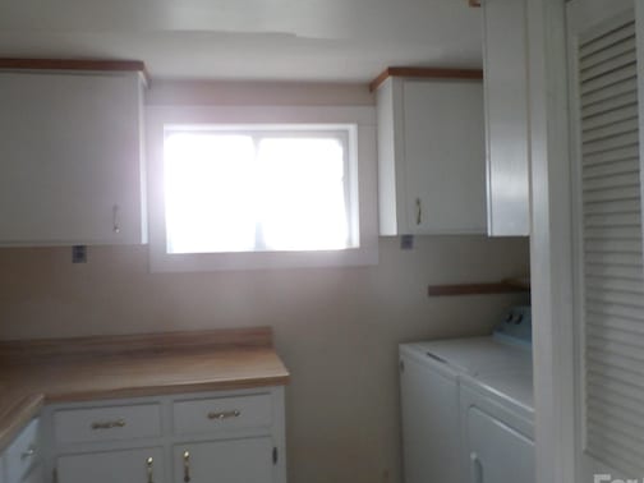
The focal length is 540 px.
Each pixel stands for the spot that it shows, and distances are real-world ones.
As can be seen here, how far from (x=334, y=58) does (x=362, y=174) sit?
62cm

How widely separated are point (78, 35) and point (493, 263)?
7.16ft

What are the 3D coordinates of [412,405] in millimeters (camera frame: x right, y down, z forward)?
(425, 775, 2575)

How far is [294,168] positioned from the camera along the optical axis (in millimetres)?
2754

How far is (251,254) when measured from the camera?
262 centimetres

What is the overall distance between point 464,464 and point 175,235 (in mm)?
1645

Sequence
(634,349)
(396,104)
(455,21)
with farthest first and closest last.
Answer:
(396,104), (455,21), (634,349)

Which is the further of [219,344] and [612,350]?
[219,344]

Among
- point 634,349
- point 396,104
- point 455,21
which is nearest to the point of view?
point 634,349

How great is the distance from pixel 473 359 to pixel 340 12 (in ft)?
4.79

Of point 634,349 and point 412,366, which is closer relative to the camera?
point 634,349

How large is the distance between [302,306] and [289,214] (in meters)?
0.47

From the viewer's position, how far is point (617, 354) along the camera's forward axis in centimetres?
117

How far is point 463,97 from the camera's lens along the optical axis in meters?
2.51

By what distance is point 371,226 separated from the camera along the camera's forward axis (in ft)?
8.95

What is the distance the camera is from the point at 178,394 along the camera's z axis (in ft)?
6.73

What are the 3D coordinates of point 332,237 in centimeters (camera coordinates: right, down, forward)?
(6, -2, 282)

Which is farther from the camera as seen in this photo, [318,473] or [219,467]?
[318,473]

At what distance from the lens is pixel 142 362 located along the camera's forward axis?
2368 mm

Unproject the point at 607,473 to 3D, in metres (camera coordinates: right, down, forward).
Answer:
(0.63, 0.51, 1.21)

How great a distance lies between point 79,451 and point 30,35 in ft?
5.01

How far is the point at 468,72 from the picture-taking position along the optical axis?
8.22 feet

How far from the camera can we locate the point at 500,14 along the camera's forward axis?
4.84ft
